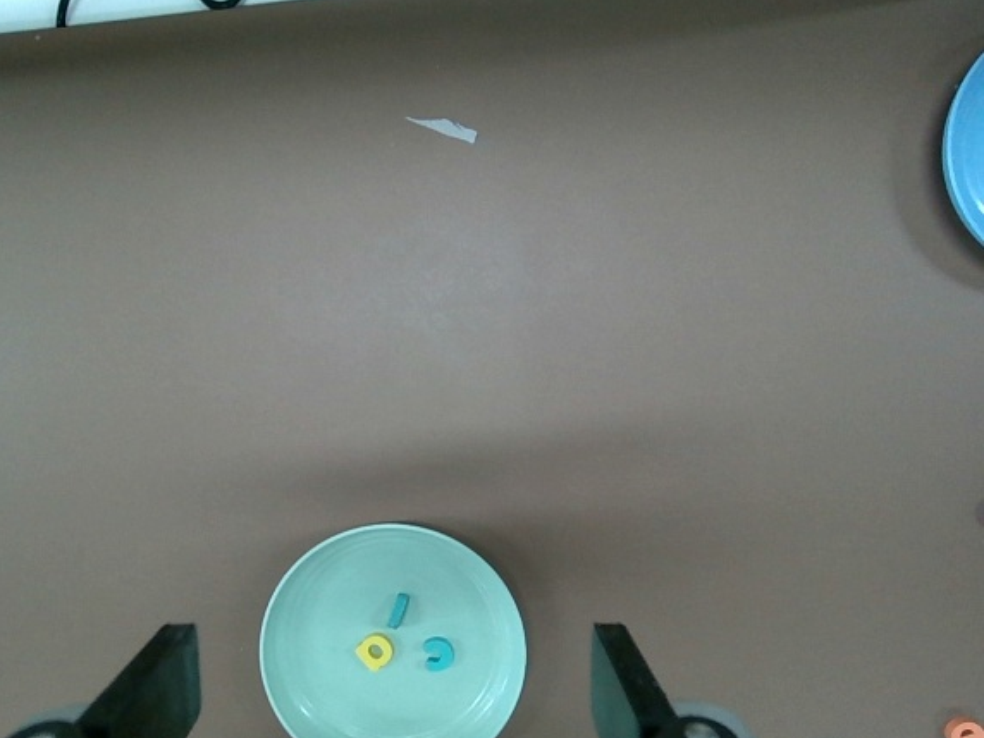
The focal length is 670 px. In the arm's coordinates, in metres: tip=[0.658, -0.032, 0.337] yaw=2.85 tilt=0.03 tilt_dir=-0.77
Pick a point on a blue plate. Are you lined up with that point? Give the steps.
Blue plate: at (408, 721)
Where the gripper would land: (440, 434)
Offset right in the image ≈ -0.029 m
Offset up in the image ≈ -0.223 m
Image right, in the arm's axes = (cos(yaw), sin(yaw)) = (cos(2.85), sin(2.85)) = (-0.958, 0.287)
Image up, in the arm's axes = (-sin(yaw), cos(yaw)) = (-0.287, -0.958)
Move = offset right × image right + offset up × image up = -0.029 × (-0.958, 0.287) + (-0.223) × (-0.287, -0.958) = (0.092, 0.205) m
New position = tip + move = (0.658, -0.032) + (0.092, 0.205) = (0.750, 0.173) m
Length of the move = √(0.092² + 0.205²) = 0.225 m
Lined up (within 0.02 m)? 0.225 ≥ 0.02, so no
